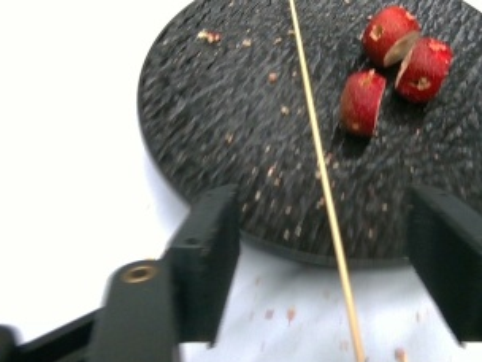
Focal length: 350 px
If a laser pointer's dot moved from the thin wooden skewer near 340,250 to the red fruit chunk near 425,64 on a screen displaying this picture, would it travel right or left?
right

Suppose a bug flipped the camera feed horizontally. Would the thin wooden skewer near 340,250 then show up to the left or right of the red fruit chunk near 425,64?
right

